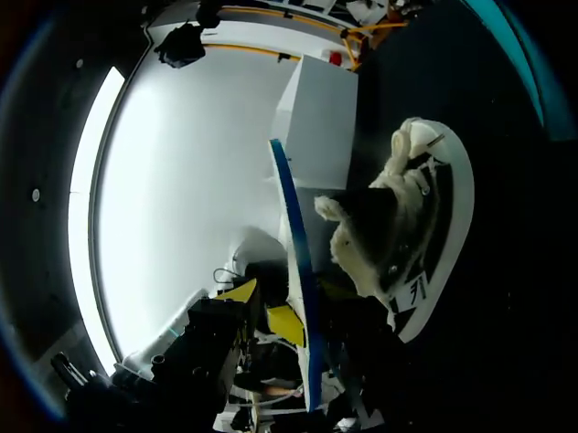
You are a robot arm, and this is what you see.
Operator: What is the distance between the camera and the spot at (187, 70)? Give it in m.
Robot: ~1.28 m
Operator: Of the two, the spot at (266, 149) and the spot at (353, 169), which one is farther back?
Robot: the spot at (266, 149)
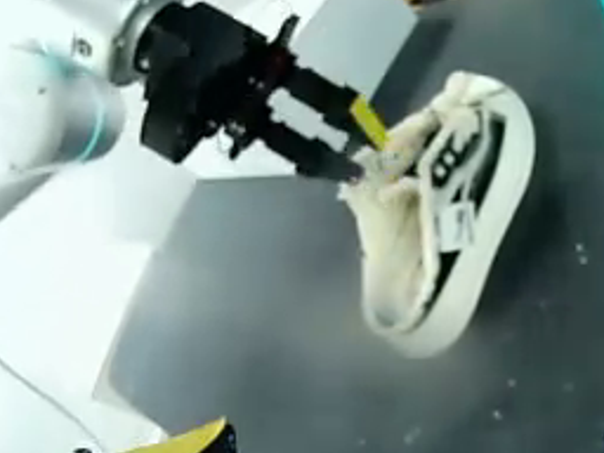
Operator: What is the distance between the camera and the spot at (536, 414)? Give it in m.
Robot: ~0.28 m
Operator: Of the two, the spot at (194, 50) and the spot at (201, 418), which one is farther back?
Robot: the spot at (201, 418)
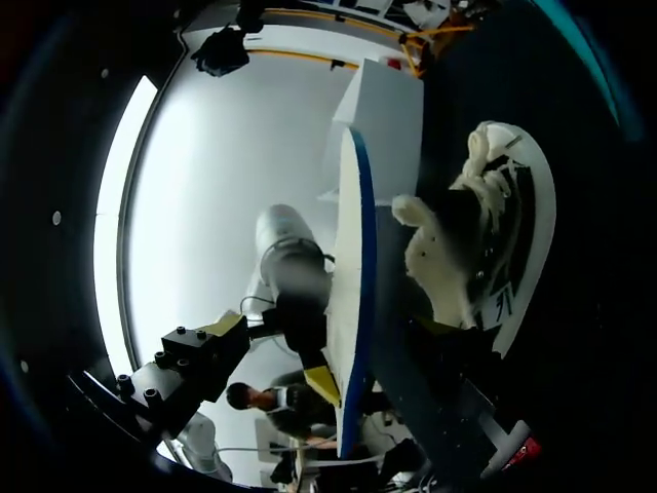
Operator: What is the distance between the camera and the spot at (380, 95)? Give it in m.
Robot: ~0.33 m
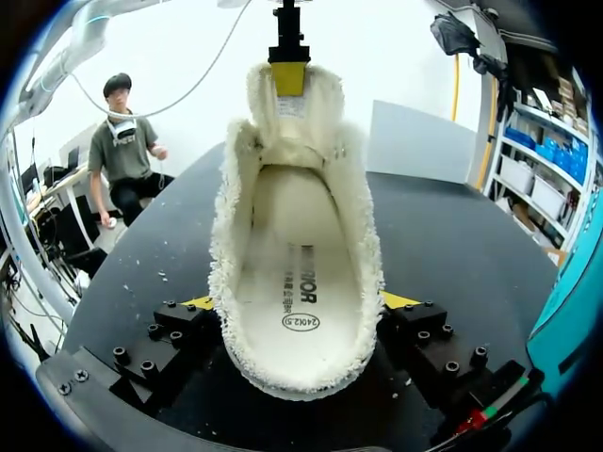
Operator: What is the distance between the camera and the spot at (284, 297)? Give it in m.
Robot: ~0.10 m
